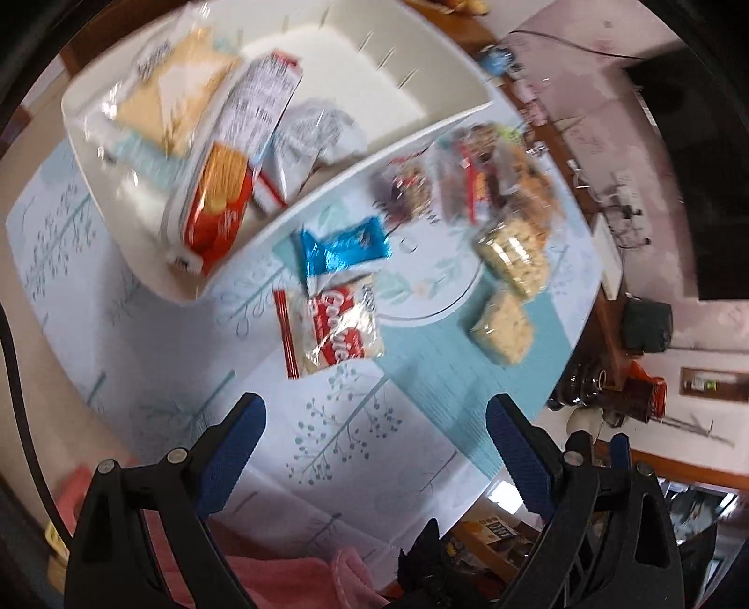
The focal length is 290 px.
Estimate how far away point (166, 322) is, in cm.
20.4
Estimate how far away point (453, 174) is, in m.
0.303
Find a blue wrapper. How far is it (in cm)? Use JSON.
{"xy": [355, 252], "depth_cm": 24.1}
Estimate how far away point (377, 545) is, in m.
0.273
